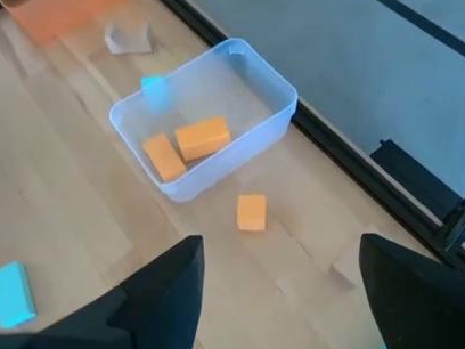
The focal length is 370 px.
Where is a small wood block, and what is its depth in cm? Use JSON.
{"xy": [252, 202], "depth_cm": 40.0}
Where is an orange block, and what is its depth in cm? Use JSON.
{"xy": [203, 138], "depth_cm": 44.1}
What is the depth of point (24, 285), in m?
0.39
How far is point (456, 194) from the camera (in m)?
0.81
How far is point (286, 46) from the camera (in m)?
1.61
